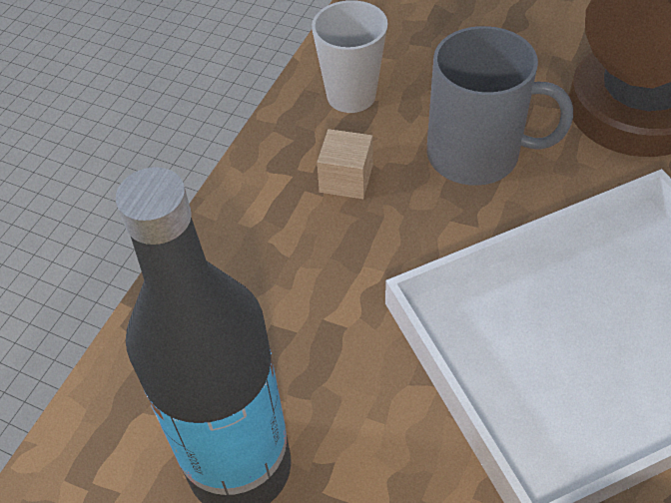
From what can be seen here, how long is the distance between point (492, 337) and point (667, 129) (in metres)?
0.250

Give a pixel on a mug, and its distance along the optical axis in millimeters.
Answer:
[485,121], 684 millimeters

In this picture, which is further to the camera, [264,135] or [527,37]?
[527,37]

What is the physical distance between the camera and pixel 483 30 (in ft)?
2.328

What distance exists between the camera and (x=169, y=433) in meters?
0.491

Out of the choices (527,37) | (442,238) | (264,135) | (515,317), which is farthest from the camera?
(527,37)

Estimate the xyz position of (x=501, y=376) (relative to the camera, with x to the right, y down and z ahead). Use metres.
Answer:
(0.124, 0.094, 0.633)

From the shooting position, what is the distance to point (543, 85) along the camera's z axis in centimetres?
68.5

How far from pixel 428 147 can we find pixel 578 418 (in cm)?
27.5

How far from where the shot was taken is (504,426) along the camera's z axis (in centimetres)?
60.9

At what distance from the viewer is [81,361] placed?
65.5 cm

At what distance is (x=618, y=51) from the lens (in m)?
0.701

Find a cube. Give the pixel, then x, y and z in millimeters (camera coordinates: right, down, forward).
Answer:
[344, 164], at (8, -74, 715)

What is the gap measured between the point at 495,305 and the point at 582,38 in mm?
342

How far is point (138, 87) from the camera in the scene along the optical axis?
1786mm

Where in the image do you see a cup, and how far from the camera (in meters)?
[349, 64], 0.749 meters

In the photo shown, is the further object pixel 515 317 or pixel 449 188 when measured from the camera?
pixel 449 188

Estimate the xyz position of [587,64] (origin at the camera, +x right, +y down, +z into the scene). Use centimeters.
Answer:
(23.2, -17.3, 78.4)

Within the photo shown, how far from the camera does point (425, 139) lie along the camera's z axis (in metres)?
0.783

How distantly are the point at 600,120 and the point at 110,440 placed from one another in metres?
0.492

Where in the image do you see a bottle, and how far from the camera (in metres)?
(201, 351), 0.417 metres
